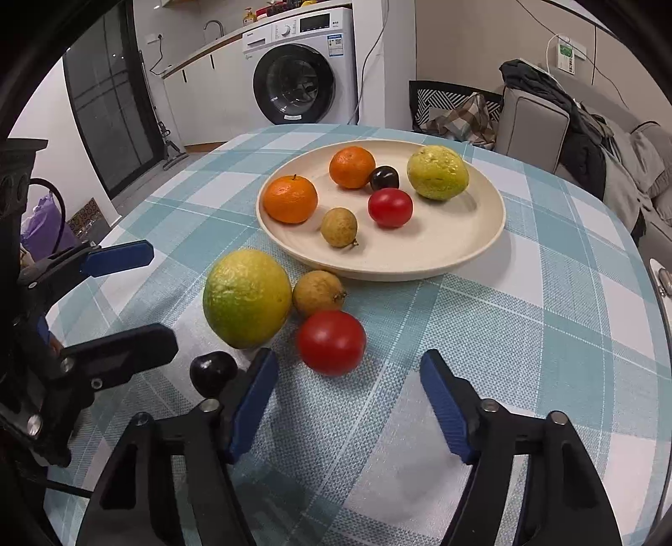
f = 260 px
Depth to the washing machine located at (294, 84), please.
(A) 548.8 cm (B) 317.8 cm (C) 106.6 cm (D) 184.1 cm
(C) 106.6 cm
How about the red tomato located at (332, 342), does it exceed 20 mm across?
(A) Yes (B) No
(A) Yes
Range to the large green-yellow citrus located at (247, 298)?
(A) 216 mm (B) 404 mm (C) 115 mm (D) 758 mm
(C) 115 mm
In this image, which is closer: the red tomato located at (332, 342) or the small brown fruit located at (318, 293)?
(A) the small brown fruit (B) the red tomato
(B) the red tomato
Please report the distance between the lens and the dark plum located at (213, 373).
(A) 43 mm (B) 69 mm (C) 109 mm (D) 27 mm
(C) 109 mm
